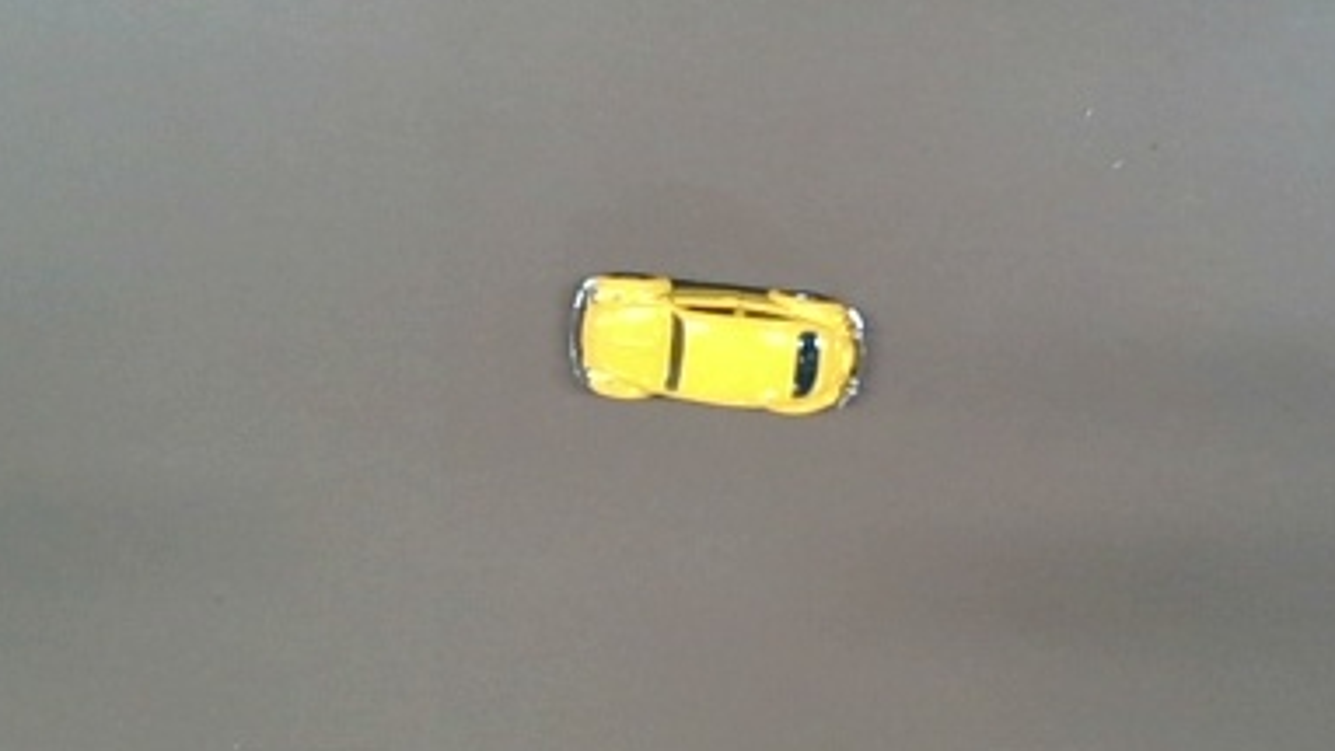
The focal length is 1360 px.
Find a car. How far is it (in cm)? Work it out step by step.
Position in the image: (721, 344)
Endpoints: (571, 332), (860, 357)
Apparent size = sqrt((860 - 571)^2 + (357 - 332)^2) = 290 px
True size: about 11.1 cm
Distance from the camera = focal length * true size / apparent size = 1360 * 11.1 / 290 = 52.1 cm
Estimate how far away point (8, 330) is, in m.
0.527
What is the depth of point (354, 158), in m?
0.517
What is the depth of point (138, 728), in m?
0.566
